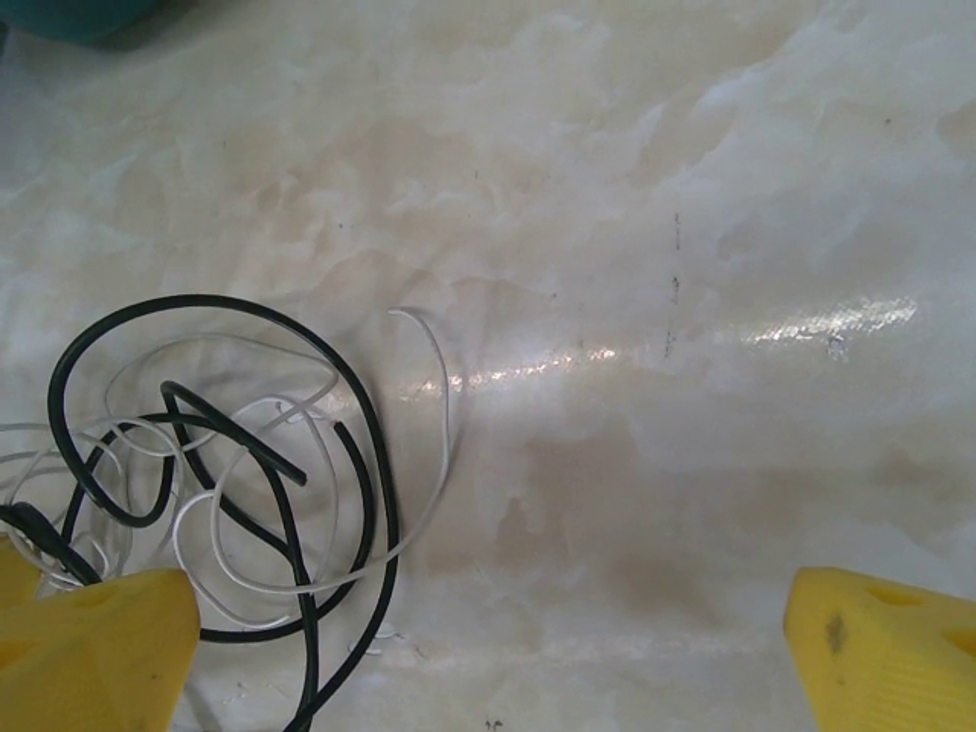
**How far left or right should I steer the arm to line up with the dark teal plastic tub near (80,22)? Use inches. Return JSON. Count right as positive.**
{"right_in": -4.7}

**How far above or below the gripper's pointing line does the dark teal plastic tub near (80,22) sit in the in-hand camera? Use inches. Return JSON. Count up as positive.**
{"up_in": 3.5}

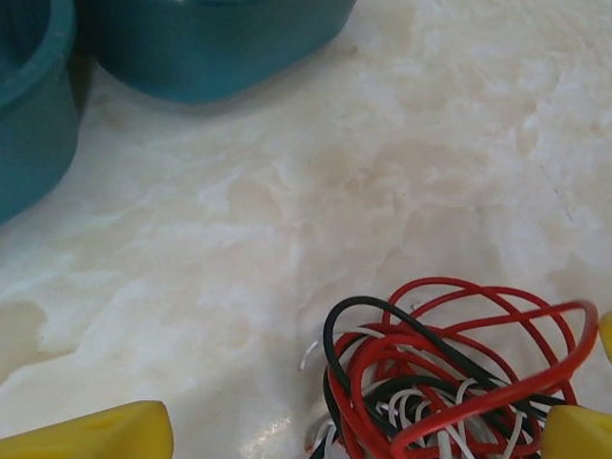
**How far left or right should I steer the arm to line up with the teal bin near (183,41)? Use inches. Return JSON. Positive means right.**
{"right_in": -2.5}

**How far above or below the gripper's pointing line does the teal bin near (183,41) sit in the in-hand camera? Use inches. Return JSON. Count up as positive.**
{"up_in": 2.8}

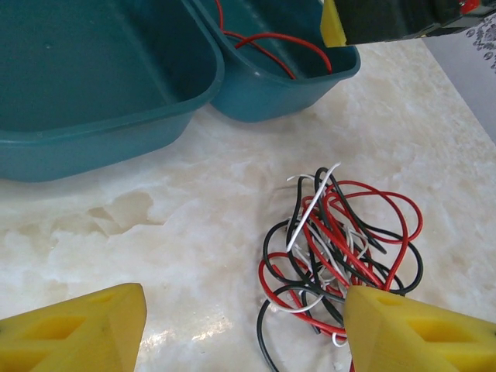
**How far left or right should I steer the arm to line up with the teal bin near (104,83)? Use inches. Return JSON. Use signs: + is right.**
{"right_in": -4.2}

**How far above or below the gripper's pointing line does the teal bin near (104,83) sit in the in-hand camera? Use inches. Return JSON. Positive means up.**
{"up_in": 1.7}

